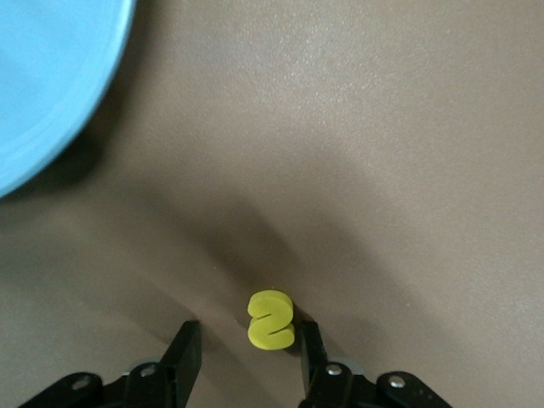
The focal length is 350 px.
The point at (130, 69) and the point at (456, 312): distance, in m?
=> 0.167 m.
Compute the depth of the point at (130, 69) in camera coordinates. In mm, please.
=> 132 mm.
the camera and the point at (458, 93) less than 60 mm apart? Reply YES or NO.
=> NO.
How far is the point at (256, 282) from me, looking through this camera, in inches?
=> 5.9 in.
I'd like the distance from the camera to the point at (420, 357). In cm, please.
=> 15.3 cm.
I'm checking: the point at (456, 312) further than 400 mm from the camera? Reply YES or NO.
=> NO.
